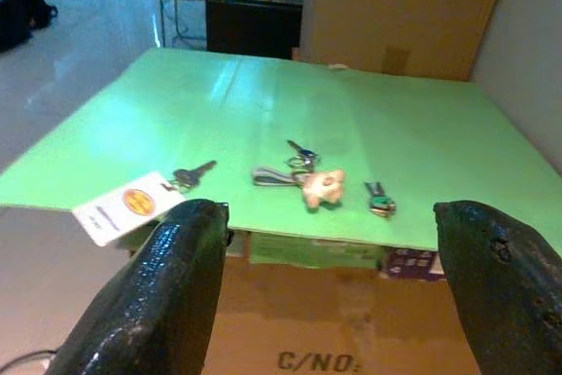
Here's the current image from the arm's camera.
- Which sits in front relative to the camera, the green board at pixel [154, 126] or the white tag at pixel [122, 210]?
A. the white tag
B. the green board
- A.
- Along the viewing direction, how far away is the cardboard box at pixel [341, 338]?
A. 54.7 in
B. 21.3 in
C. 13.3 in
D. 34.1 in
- B.
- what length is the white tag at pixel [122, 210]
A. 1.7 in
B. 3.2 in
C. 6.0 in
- B.
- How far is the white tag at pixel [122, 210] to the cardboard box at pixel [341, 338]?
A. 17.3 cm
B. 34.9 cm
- B.
